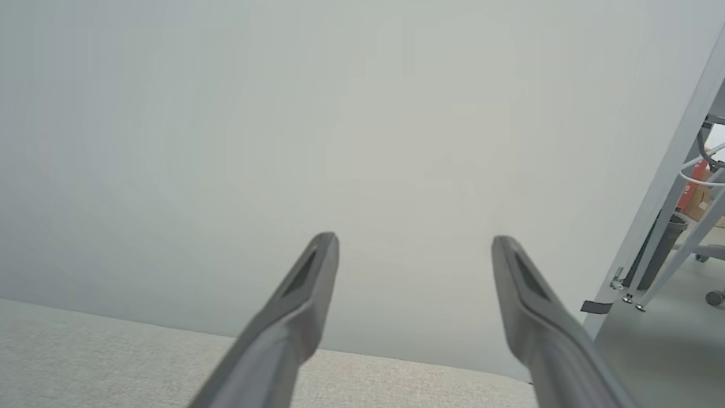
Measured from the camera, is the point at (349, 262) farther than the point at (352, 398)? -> yes
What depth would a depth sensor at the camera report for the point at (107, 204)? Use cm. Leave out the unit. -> 57.8
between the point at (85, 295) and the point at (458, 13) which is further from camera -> point at (85, 295)
